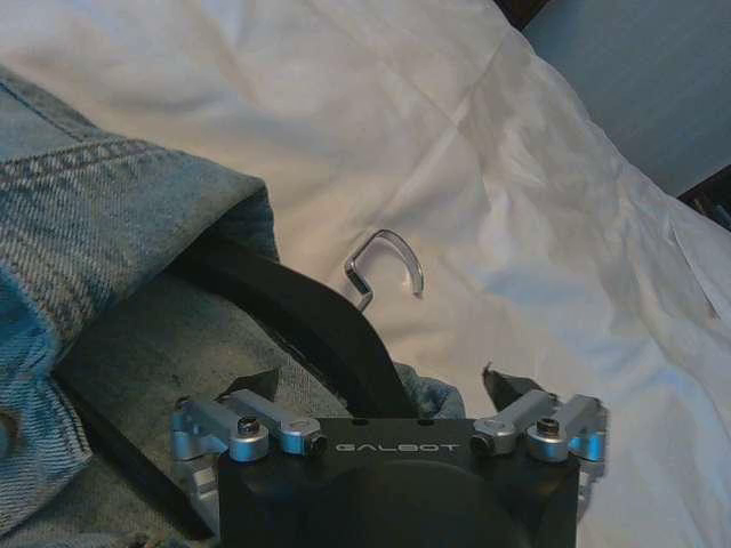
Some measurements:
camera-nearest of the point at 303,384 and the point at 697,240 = point at 303,384
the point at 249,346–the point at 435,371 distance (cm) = 15.6
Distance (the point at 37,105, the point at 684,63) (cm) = 346.4
